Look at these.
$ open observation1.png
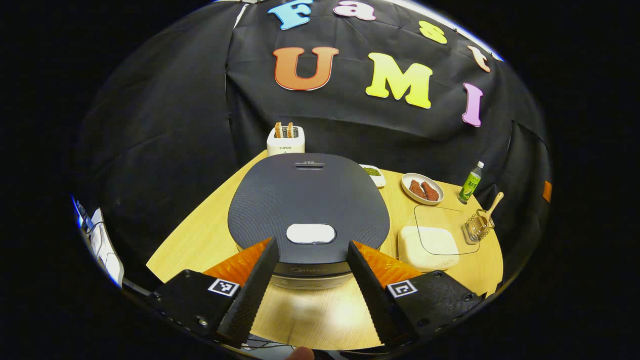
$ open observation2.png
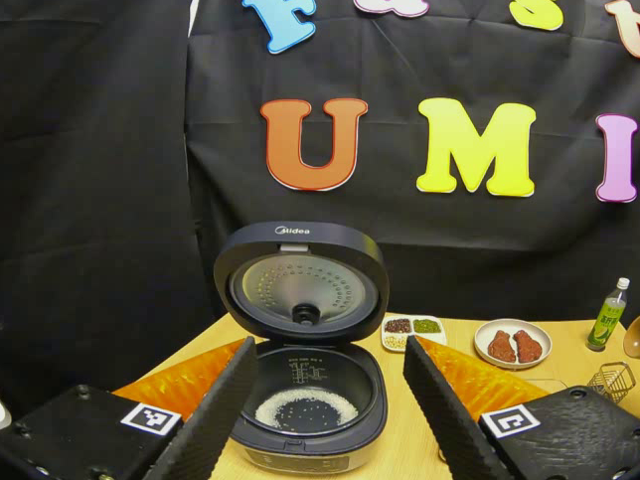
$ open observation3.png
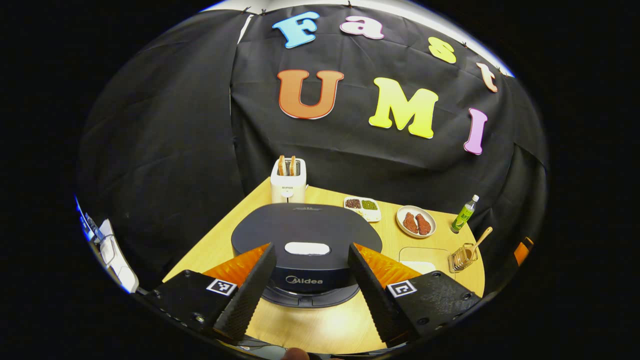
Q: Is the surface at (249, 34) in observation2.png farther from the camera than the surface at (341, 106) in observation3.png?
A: yes
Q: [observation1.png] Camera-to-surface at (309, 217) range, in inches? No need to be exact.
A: 7
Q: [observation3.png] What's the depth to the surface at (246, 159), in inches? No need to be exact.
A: 33
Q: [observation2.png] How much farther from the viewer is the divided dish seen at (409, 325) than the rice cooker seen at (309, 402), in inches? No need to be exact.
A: 10
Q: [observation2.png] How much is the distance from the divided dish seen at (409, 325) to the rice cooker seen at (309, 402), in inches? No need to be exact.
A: 14
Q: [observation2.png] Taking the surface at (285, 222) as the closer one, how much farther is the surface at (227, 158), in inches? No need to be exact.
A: 23
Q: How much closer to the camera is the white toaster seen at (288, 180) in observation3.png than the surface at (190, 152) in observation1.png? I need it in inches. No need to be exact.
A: 4
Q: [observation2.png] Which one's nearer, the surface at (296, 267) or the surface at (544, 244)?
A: surface at (296, 267)
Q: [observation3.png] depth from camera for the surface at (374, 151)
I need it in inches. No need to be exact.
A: 27
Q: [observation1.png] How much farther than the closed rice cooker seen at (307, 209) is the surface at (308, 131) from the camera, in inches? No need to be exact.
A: 21
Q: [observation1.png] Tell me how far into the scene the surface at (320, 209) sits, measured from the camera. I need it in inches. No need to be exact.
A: 8
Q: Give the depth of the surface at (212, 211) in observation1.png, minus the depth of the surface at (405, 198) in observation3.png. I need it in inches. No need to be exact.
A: -15
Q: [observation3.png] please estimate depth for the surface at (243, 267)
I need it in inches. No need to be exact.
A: 4
